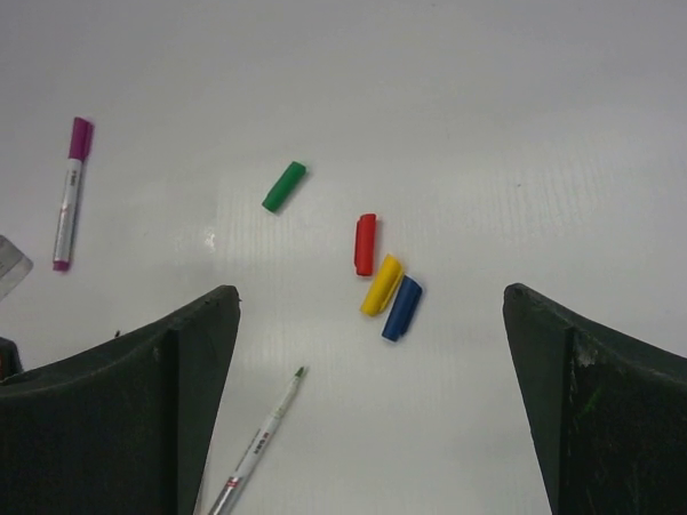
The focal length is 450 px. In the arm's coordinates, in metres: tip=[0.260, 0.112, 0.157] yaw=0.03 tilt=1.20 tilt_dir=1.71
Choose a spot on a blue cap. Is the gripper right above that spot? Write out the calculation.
Blue cap: at (401, 308)
Spot straight below the gripper: (435, 335)
Gap right in the image ≈ -0.020 m
Gap up in the image ≈ 0.017 m
Image right, in the arm's axes = (cos(yaw), sin(yaw)) = (cos(0.03), sin(0.03)) = (1.000, 0.030)
Image up, in the arm's axes = (-sin(yaw), cos(yaw)) = (-0.030, 1.000)
Move = gap right × image right + gap up × image up = -0.020 × (1.000, 0.030) + 0.017 × (-0.030, 1.000) = (-0.021, 0.016) m
Target = tip + move = (0.260, 0.112) + (-0.021, 0.016) = (0.239, 0.128) m
Distance to move = √((-0.021)² + 0.016²) = 0.026 m
Lined up (within 0.02 m)? 0.026 ≥ 0.02, so no
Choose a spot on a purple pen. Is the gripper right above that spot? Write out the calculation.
Purple pen: at (69, 195)
Spot straight below the gripper: (435, 335)
Gap right in the image ≈ -0.306 m
Gap up in the image ≈ 0.126 m
Image right, in the arm's axes = (cos(yaw), sin(yaw)) = (cos(0.03), sin(0.03)) = (1.000, 0.030)
Image up, in the arm's axes = (-sin(yaw), cos(yaw)) = (-0.030, 1.000)
Move = gap right × image right + gap up × image up = -0.306 × (1.000, 0.030) + 0.126 × (-0.030, 1.000) = (-0.310, 0.117) m
Target = tip + move = (0.260, 0.112) + (-0.310, 0.117) = (-0.050, 0.229) m
Distance to move = √((-0.310)² + 0.117²) = 0.331 m
Lined up (within 0.02 m)? 0.331 ≥ 0.02, so no
